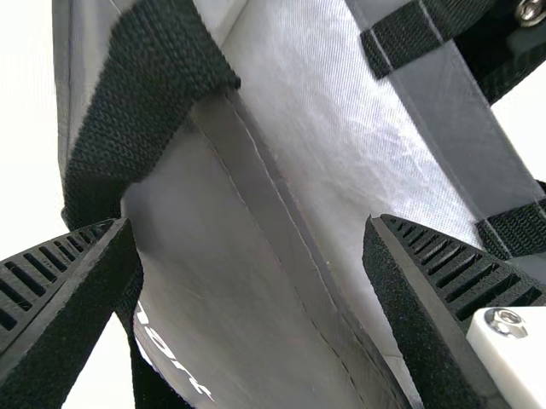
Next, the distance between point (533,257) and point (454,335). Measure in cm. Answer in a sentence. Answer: The distance from point (533,257) to point (454,335) is 13.6 centimeters.
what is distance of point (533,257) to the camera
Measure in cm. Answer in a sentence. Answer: In this image, the depth of point (533,257) is roughly 16.3 centimeters.
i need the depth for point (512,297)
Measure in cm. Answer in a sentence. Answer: Along the camera's viewing axis, point (512,297) is 7.0 centimeters out.
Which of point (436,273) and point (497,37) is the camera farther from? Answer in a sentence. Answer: Of point (436,273) and point (497,37), the camera is farther from point (497,37).
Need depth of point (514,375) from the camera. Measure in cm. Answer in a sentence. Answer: The photo places point (514,375) at a depth of 5.2 centimeters.
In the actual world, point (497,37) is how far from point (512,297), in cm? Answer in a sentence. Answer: Measured in 3D, the distance from point (497,37) to point (512,297) is 14.5 centimeters.
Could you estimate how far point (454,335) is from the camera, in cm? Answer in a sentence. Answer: The estimated depth of point (454,335) from the camera is 6.4 centimeters.
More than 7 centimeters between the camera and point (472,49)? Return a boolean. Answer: true
